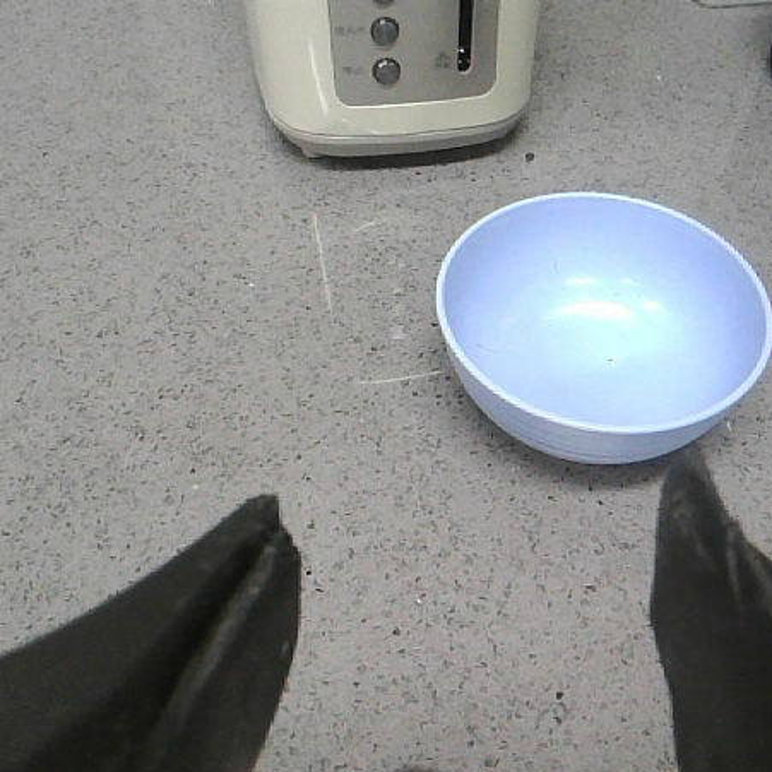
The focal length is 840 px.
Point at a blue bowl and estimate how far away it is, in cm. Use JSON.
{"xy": [608, 326], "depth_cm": 38.8}
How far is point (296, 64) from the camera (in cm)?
41.8
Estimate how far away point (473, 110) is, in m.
0.450
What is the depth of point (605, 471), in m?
0.349
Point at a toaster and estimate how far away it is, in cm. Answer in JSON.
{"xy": [362, 77], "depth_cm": 42.2}
